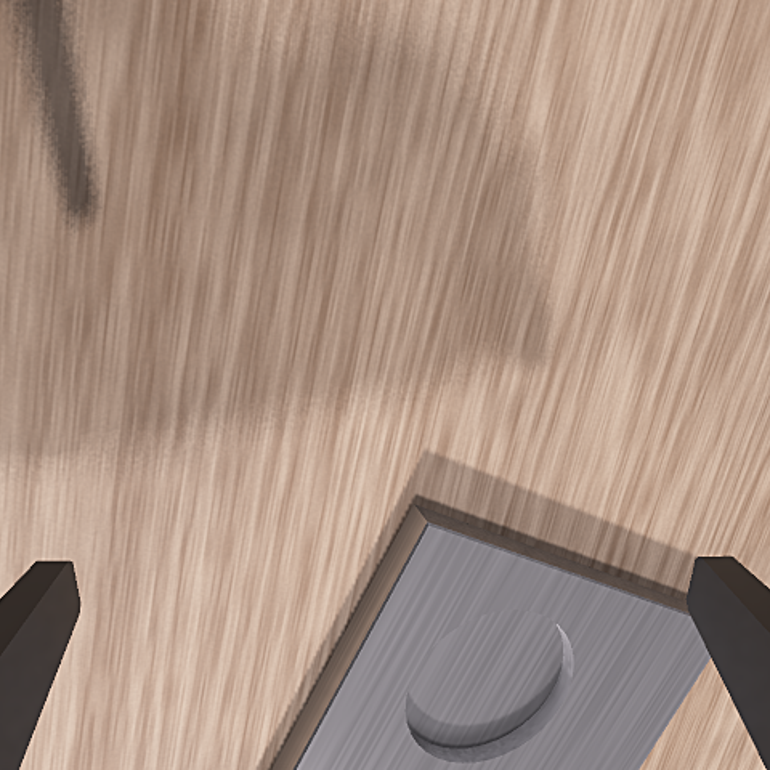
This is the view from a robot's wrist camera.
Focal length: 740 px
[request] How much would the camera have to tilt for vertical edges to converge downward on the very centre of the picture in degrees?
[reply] 26 degrees
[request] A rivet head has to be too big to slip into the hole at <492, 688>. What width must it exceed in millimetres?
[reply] 45 mm
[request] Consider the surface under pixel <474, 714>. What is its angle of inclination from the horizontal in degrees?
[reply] 0 degrees
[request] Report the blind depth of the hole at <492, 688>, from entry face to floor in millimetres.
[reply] 5 mm
